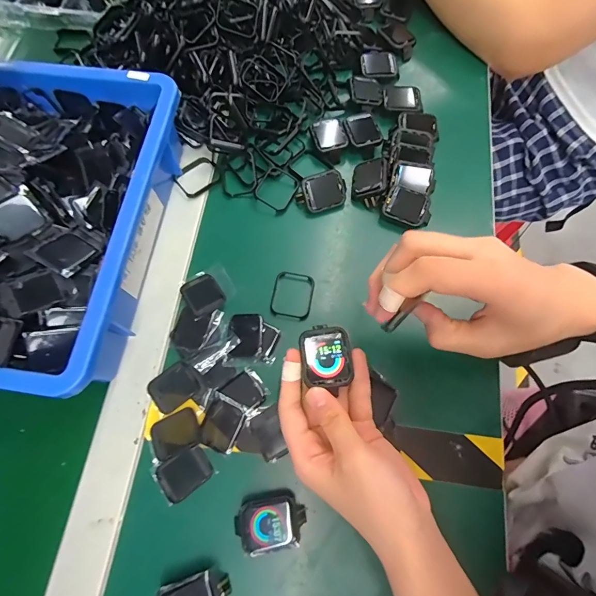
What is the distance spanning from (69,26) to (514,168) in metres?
0.680

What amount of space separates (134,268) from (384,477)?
262 millimetres

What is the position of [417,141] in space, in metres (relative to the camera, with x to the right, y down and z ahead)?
(0.123, -0.160, 0.369)

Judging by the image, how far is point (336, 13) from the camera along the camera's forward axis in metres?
0.430

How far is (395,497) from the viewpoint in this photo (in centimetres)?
21.3

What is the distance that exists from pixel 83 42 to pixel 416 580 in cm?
64.0

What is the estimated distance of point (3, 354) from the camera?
246 millimetres

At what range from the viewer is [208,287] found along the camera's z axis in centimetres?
33.8

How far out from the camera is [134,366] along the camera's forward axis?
0.313m

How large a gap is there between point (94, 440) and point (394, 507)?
239mm

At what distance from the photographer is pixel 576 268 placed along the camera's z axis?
0.814 feet

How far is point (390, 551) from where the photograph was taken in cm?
21.1

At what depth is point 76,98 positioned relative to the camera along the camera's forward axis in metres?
0.349

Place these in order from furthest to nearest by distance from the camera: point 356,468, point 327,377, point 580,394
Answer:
point 580,394 > point 327,377 > point 356,468

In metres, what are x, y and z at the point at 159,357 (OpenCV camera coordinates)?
(-0.124, 0.053, 0.321)

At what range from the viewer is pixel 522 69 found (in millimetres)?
429

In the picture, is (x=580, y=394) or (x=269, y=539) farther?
(x=580, y=394)

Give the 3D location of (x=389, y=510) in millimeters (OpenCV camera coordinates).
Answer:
(54, 124, 209)

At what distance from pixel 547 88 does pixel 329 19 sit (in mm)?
403

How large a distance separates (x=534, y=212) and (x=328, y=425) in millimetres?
650

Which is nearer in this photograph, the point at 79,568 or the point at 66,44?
the point at 79,568

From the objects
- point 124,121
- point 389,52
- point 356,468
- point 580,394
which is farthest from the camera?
point 389,52

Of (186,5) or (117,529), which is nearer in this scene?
(117,529)
